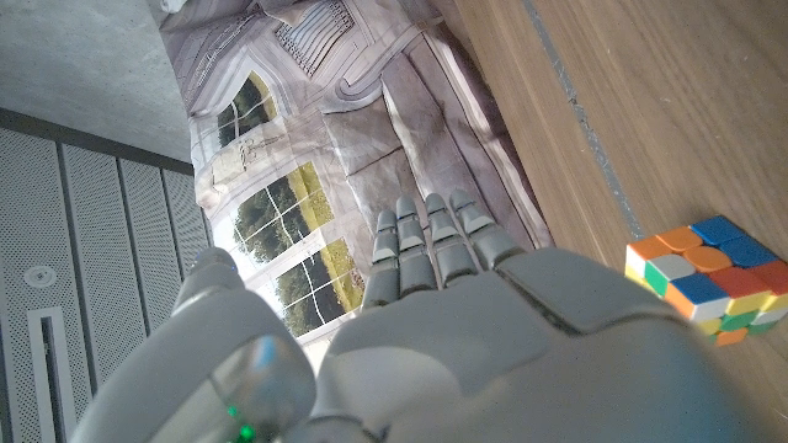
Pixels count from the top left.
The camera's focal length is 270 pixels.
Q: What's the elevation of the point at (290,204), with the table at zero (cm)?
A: 50.8
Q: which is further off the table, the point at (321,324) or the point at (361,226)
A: point at (321,324)
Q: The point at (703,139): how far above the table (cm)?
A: 0.0
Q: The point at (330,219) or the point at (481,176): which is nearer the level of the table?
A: point at (481,176)
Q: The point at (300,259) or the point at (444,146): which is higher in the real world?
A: point at (300,259)
